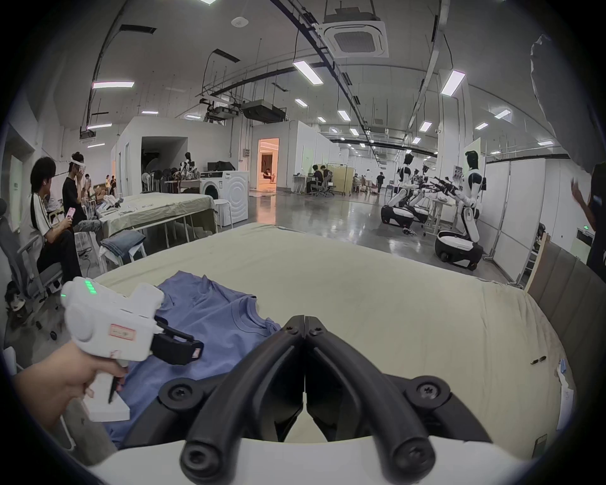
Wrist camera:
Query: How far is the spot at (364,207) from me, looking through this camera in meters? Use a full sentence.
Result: The spot at (364,207) appears at a camera distance of 5.39 m.
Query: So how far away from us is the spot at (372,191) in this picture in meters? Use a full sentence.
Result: The z-distance from the camera to the spot at (372,191) is 6.84 m.
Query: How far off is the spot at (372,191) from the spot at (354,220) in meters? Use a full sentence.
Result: distance from the spot at (354,220) to the spot at (372,191) is roughly 3.89 m
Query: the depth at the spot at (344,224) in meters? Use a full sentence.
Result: The z-distance from the camera to the spot at (344,224) is 3.37 m.
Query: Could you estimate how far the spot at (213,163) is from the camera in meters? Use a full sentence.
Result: The spot at (213,163) appears at a camera distance of 6.02 m.
